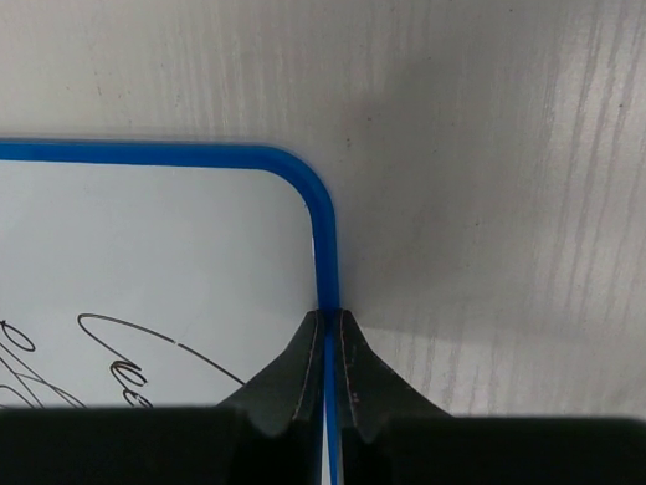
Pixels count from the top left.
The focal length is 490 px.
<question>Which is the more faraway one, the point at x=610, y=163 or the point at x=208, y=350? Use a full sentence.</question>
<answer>Of the pair the point at x=610, y=163 and the point at x=208, y=350, the one farther out is the point at x=208, y=350.</answer>
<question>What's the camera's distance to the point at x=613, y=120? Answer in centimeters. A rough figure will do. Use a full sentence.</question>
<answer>The point at x=613, y=120 sits 11 centimetres from the camera.</answer>
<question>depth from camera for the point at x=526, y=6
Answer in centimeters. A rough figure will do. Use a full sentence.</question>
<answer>The depth of the point at x=526, y=6 is 11 centimetres.</answer>
